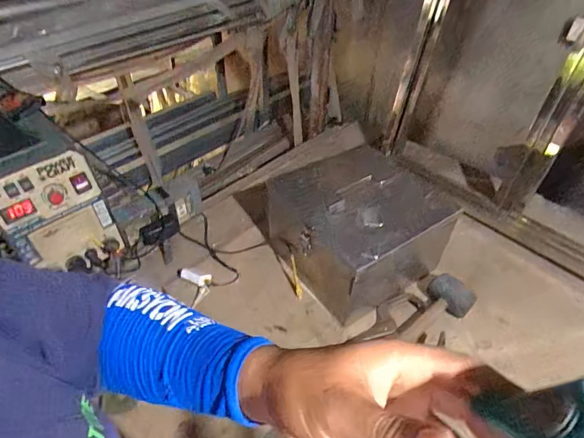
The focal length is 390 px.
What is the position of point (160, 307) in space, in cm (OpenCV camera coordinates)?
(-12.3, 8.3, 35.9)

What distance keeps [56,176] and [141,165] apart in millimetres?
895

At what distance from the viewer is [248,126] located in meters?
1.749

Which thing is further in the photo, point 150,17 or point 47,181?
point 150,17

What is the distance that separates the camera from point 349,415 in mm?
203

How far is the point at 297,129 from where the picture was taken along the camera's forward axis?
1901 mm

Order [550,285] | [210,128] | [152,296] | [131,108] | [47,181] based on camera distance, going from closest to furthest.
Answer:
1. [152,296]
2. [47,181]
3. [550,285]
4. [131,108]
5. [210,128]

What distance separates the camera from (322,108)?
5.701 ft

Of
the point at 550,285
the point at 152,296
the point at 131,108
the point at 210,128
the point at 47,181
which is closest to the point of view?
the point at 152,296

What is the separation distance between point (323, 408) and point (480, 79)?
81.66 inches

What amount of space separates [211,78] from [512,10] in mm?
1433

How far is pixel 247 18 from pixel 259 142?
597mm

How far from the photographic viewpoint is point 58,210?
59.7 cm

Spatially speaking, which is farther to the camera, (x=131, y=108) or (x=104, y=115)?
(x=104, y=115)

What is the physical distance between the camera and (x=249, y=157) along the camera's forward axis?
161.2cm

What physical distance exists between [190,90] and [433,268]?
158.3 centimetres

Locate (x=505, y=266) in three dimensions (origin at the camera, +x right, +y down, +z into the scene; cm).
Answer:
(54.6, 12.0, 98.4)

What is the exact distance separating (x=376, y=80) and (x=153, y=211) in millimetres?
1593

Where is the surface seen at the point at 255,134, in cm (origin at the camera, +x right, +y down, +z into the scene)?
(-15.8, -36.8, 168.4)

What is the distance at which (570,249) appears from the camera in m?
0.987

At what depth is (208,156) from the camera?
1621 millimetres

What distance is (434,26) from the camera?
1.148m

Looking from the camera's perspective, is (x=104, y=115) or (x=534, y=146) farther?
(x=104, y=115)
